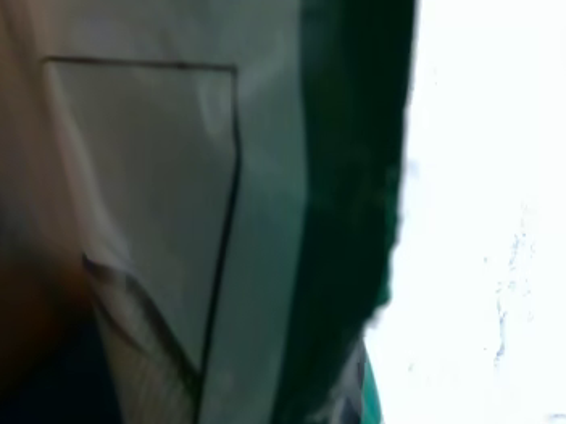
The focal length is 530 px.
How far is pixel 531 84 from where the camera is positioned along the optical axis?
17.0 centimetres

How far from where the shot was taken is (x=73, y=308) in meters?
0.19

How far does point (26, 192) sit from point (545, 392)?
201 millimetres

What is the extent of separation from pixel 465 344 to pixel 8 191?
0.18 metres

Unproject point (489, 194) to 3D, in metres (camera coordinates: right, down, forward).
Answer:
(0.070, -0.006, 0.187)

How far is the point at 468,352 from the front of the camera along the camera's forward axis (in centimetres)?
21.3

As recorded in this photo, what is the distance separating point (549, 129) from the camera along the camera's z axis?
0.17 m

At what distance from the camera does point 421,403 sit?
9.13 inches

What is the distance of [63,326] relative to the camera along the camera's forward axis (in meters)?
0.18

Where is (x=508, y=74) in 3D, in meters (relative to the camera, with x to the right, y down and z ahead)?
(0.070, -0.043, 0.171)

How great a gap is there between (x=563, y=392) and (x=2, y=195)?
20.9cm

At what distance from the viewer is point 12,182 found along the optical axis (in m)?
0.16

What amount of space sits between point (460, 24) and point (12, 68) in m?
0.14

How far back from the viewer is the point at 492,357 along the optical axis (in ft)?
0.69

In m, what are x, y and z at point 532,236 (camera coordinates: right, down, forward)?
(0.084, 0.008, 0.187)

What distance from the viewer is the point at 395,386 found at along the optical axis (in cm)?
23.4

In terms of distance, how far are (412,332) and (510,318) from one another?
0.04 m

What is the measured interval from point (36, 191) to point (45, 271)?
2.9cm
